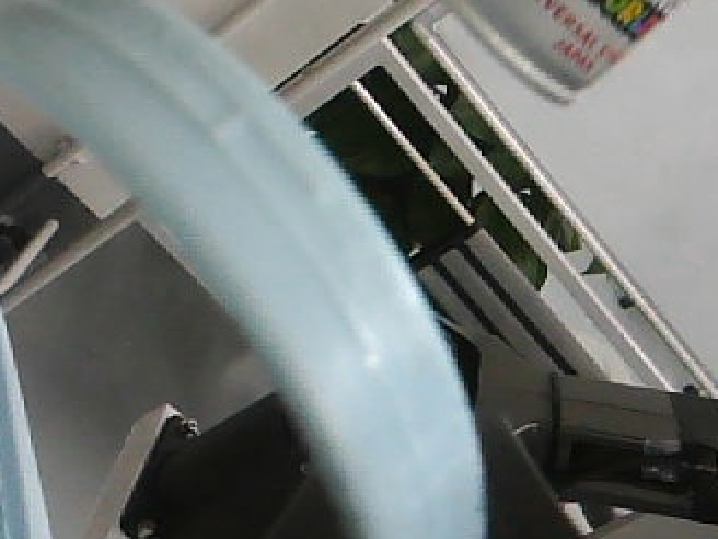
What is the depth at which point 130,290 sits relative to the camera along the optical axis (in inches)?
75.51

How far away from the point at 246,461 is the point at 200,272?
42.5 cm

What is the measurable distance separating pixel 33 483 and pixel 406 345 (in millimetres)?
221

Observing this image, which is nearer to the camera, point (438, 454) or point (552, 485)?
point (438, 454)

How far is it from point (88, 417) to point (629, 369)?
83.4 cm

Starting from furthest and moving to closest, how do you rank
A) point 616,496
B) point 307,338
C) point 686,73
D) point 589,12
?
point 686,73 → point 616,496 → point 589,12 → point 307,338

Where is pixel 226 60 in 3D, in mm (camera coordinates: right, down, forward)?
(-10, -16, 82)

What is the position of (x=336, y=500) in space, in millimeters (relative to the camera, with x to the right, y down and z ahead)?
(-2, 18, 86)

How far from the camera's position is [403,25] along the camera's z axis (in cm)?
114.9

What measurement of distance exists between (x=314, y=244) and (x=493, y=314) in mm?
1237

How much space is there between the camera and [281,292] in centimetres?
7.6

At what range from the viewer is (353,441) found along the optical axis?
0.256 ft

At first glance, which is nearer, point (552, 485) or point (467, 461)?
point (467, 461)

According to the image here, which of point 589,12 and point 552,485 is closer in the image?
point 589,12

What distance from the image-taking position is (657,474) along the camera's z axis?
18.53 inches

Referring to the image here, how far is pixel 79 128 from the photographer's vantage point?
7.8cm

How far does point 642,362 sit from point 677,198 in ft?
0.689

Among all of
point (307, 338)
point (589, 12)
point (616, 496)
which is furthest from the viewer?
point (616, 496)

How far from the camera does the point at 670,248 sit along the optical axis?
1229 mm

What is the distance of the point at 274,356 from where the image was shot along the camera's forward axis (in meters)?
0.077

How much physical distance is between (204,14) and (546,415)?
110.2 cm

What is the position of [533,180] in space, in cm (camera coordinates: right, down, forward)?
(19.8, -10.1, 121.7)

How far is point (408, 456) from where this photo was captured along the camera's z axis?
80 mm
